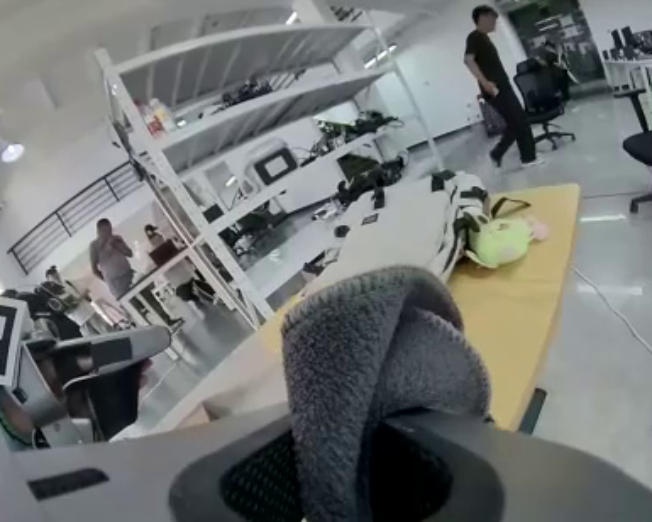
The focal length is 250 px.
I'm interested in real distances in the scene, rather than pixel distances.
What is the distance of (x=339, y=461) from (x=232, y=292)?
171.5 cm

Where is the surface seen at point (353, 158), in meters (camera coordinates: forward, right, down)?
(4.863, 0.517, -2.026)

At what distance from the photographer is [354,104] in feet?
7.74

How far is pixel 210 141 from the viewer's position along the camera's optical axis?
134.5cm

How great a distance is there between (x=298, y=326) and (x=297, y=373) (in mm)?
14

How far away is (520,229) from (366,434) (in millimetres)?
410

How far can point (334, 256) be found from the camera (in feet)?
2.19

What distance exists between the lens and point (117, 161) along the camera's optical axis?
4911mm

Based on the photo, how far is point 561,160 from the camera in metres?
2.08

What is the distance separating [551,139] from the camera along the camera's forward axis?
2.48 metres

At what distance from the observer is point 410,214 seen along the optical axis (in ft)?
1.64

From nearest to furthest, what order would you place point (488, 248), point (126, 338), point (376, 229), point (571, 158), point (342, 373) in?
1. point (342, 373)
2. point (126, 338)
3. point (488, 248)
4. point (376, 229)
5. point (571, 158)

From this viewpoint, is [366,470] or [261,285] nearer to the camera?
[366,470]

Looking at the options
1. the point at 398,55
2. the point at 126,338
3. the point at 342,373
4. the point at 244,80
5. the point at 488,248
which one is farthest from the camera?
the point at 398,55

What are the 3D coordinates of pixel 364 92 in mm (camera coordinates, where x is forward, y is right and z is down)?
(2210, 353, -1624)

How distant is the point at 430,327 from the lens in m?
0.09

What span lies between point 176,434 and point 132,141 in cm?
183.8

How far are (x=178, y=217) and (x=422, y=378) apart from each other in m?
1.72

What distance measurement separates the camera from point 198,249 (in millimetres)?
1543

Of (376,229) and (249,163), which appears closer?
(376,229)

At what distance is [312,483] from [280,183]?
4.253ft

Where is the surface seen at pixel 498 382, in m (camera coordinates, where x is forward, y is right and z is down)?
(0.216, 0.178, 0.125)

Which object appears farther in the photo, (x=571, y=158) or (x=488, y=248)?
(x=571, y=158)
